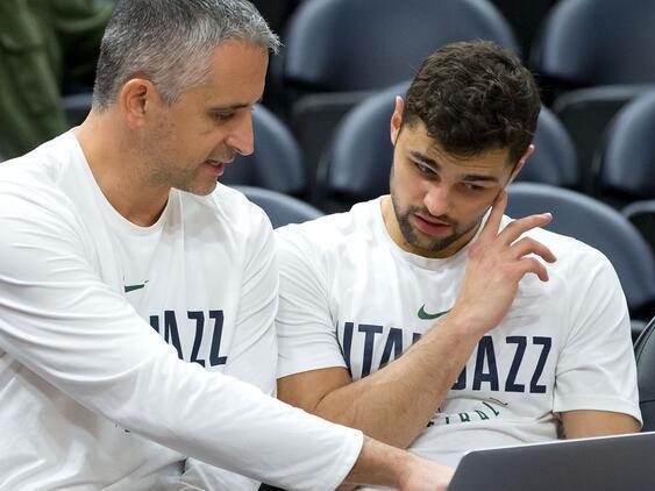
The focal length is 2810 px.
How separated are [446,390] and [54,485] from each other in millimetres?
761

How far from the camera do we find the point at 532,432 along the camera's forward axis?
4598 mm

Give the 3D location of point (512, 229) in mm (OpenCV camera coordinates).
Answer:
(308, -26, 4672)

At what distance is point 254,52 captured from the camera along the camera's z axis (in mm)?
4168

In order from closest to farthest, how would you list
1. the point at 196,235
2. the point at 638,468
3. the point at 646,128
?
the point at 638,468
the point at 196,235
the point at 646,128

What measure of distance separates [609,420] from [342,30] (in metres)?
3.36

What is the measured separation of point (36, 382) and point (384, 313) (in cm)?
82

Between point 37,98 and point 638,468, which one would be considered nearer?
point 638,468

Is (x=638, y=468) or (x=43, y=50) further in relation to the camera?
(x=43, y=50)

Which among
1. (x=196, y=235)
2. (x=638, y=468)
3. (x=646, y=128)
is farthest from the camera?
(x=646, y=128)

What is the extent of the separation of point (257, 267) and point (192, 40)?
0.54 meters

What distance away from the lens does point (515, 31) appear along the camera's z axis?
9571mm

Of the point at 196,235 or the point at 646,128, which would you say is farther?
the point at 646,128

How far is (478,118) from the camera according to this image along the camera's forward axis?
4532mm

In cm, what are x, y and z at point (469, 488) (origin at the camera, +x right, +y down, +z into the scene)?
(18, 31, 358)

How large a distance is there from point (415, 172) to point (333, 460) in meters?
0.94

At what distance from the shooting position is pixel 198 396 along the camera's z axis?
12.4ft

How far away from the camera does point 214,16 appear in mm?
4121

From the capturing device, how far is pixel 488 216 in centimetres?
481

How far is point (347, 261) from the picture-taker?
4.74 m

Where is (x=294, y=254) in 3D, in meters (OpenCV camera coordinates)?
(-0.05, 0.01, 4.71)

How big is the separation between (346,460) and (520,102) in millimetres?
969

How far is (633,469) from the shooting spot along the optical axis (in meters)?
3.77
